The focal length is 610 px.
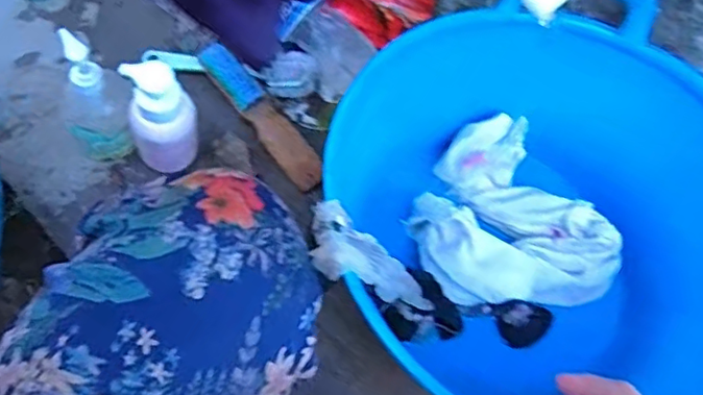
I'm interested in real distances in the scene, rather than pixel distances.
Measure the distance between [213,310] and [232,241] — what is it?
0.098ft

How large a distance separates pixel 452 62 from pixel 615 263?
0.871ft

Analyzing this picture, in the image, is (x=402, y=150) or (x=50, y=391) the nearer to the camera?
(x=50, y=391)

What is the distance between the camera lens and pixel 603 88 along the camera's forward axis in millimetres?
642

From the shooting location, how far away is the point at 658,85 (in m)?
0.617

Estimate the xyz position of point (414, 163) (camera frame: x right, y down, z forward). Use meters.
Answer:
(0.068, -0.040, 0.700)

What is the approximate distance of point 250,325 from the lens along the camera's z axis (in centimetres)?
26.5

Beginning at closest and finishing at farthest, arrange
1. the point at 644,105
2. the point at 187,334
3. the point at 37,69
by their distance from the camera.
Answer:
the point at 187,334 → the point at 644,105 → the point at 37,69

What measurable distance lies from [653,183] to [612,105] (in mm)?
87

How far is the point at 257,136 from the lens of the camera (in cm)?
71.0

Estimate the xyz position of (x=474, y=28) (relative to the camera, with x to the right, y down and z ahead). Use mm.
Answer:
(118, -166, 608)

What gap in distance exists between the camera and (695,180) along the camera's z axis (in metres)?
0.625

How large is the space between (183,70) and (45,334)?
484 mm

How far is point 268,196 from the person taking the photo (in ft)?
0.988

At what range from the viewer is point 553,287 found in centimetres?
65.9

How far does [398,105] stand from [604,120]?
21.3 centimetres

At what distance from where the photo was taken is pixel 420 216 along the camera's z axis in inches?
25.79

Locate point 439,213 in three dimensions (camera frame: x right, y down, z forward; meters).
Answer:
(0.087, 0.015, 0.638)

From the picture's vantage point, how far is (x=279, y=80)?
70.9 cm

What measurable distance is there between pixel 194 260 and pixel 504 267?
1.383 ft

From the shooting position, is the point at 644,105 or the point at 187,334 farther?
the point at 644,105

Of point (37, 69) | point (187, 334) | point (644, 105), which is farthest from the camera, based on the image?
point (37, 69)

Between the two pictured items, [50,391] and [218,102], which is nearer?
[50,391]
